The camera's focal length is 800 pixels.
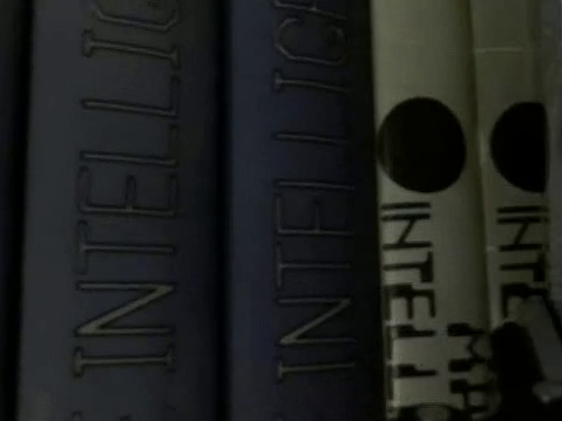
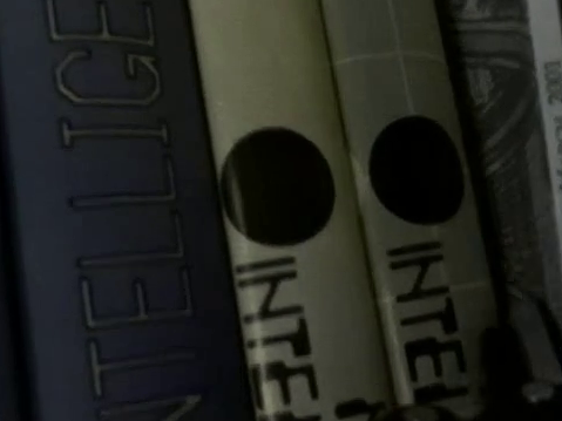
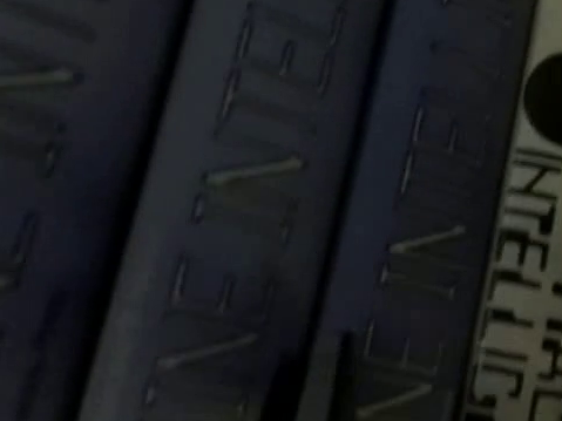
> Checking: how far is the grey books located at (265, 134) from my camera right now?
15.6 centimetres
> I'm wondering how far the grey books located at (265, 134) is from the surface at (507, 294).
6.4 centimetres
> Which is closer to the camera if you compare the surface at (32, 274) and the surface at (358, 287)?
The surface at (32, 274)
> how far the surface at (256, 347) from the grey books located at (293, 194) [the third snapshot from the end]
3.4 centimetres
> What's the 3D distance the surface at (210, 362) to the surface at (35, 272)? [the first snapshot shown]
3.7 centimetres
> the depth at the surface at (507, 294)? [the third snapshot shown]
17.2 centimetres
